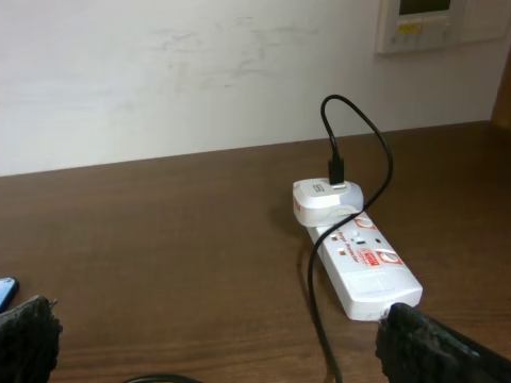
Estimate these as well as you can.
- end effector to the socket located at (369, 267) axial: 0.179 m
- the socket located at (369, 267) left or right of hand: Right
